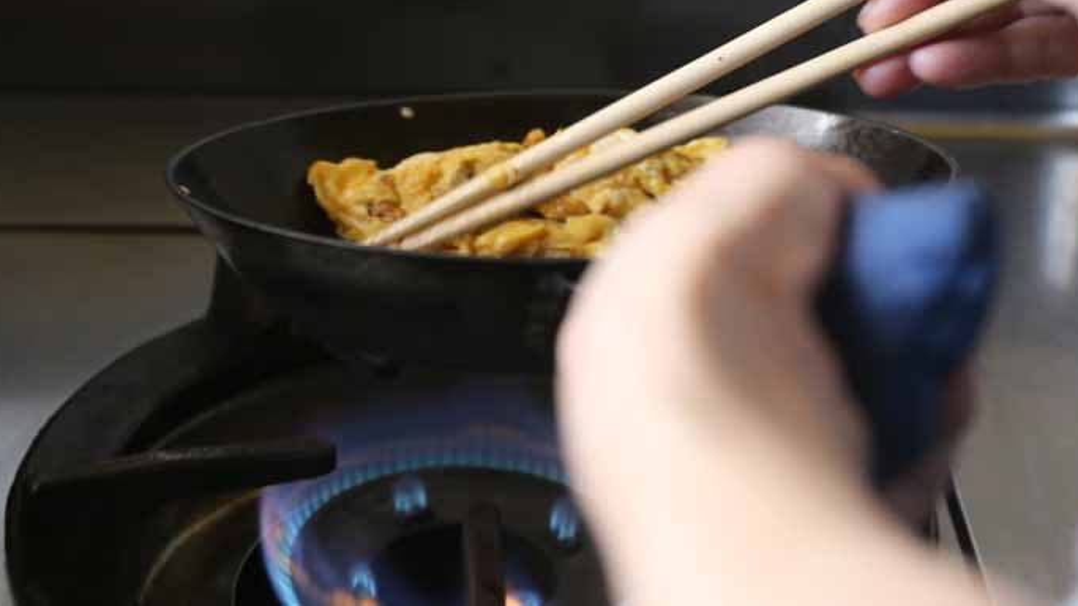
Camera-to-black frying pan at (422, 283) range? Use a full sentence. Judging by eye, the black frying pan at (422, 283) is 64.0 centimetres from the camera.
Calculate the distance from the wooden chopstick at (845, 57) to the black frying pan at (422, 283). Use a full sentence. The straight-line distance between the wooden chopstick at (845, 57) and the black frying pan at (422, 283) is 14.5 centimetres.
